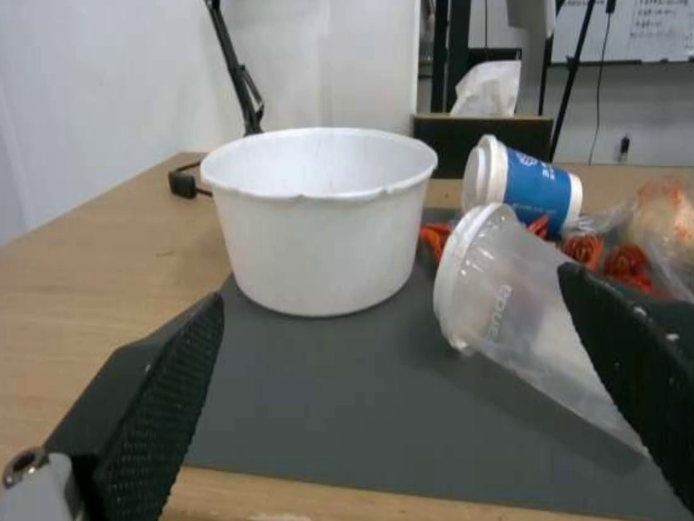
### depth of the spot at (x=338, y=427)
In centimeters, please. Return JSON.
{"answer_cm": 25.8}

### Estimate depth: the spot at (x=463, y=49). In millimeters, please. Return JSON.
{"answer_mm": 851}

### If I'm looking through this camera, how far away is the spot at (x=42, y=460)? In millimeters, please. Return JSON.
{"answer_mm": 67}

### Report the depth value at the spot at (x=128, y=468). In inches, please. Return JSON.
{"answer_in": 3.0}

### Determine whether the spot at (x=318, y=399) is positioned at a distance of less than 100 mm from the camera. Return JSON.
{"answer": false}

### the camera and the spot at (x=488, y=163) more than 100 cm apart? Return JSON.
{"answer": false}

